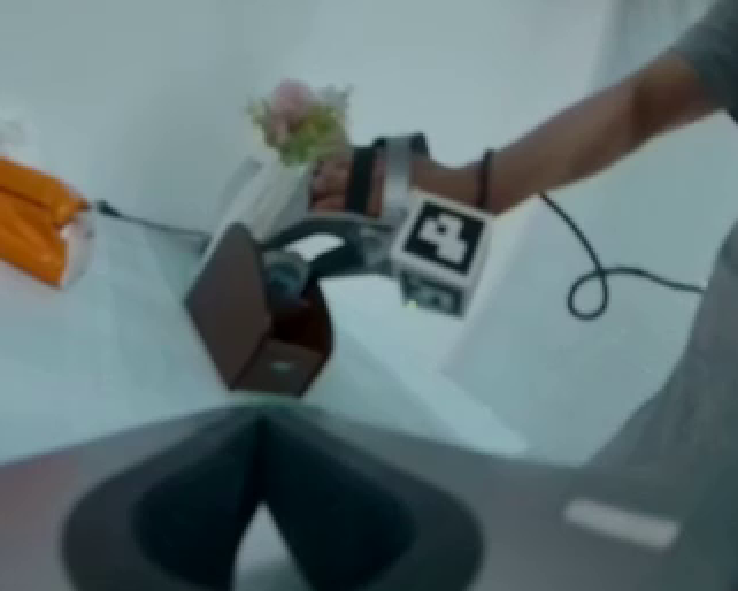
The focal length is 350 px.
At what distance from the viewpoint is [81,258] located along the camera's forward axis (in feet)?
0.811

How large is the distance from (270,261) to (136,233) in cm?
30.4

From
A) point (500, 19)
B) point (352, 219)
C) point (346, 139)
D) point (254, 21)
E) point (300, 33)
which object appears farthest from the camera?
point (500, 19)

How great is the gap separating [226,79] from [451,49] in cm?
67.3

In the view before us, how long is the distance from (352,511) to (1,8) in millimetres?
717

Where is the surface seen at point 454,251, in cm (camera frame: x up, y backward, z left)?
(3.1, -26.4, -6.3)

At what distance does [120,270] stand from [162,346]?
138 mm

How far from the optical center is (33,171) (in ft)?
0.619

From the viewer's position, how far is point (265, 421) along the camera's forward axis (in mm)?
102

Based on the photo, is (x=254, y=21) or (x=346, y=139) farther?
(x=254, y=21)

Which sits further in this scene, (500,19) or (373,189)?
(500,19)

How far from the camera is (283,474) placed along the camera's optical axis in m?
0.096

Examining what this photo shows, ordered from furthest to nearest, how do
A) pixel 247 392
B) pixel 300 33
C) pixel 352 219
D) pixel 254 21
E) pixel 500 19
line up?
pixel 500 19 → pixel 300 33 → pixel 254 21 → pixel 247 392 → pixel 352 219

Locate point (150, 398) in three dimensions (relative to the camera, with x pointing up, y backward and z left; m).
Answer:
(-0.080, -0.212, 0.148)

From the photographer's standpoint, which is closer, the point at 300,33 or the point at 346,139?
the point at 346,139

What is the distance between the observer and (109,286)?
28.6cm

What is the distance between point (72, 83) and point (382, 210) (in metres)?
0.540

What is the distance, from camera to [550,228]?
3.276ft

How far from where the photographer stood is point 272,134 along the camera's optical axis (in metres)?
0.383

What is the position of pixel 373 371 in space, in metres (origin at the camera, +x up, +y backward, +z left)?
(-0.135, -0.637, -0.011)

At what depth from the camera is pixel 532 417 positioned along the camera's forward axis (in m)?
0.913

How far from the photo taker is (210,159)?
0.574 meters

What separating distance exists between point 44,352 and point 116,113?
1.566ft
